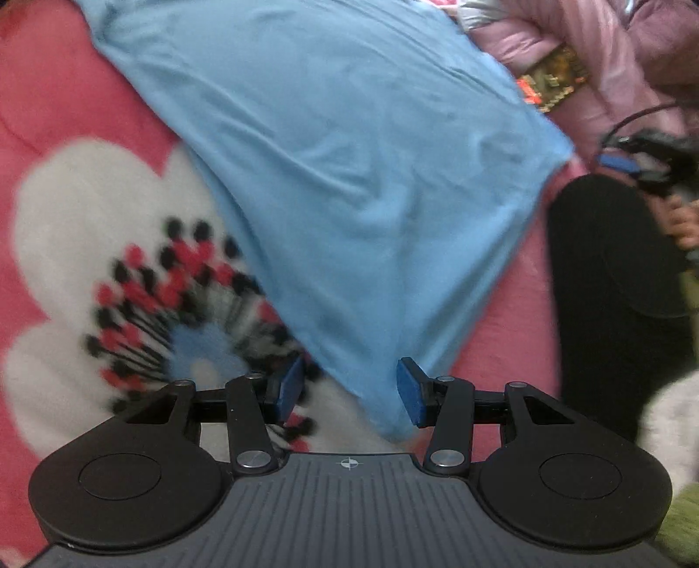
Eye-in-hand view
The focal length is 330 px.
Query: Is pixel (287, 325) nearer the camera than pixel (262, 496) is?
Result: No.
Query: From this vantage point, how far off is pixel (492, 97)?
Result: 29.8 cm.
Query: How far away does pixel (70, 263) sit from the point where this was shot?
Result: 10.5 cm.
Query: How far off is pixel (583, 358) from whoever took this picture?
Result: 21.9 cm.
Query: Estimate the distance between the camera and pixel (587, 204).
Result: 25.5 cm.
Query: So how far away from us is pixel (415, 398) in this picture?
Result: 10.4 cm.
